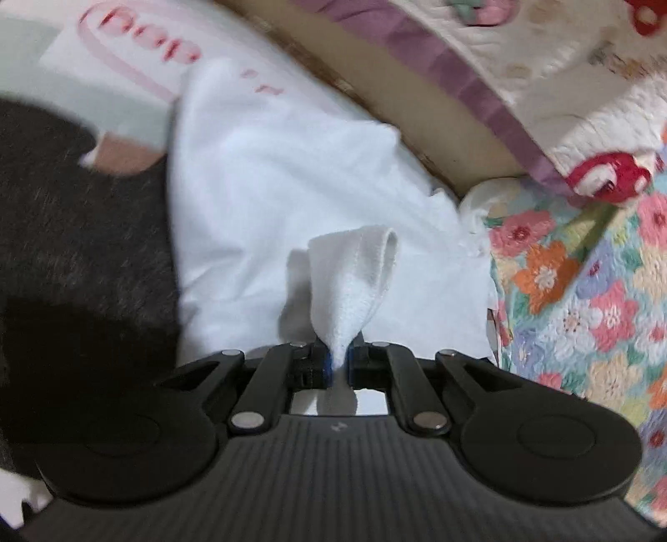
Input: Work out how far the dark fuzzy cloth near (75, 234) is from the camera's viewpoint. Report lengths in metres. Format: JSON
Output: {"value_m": 0.099}
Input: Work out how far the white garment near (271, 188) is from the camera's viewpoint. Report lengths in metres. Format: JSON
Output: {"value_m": 0.173}
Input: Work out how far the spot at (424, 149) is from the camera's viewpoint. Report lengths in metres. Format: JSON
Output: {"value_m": 0.452}
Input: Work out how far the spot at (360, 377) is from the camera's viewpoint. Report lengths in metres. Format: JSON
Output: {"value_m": 0.104}
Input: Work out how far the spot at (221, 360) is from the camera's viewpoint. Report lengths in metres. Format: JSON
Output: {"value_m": 0.090}
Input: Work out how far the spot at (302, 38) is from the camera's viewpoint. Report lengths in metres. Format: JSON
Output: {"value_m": 0.255}
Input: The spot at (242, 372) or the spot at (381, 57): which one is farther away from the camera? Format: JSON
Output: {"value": "spot at (381, 57)"}
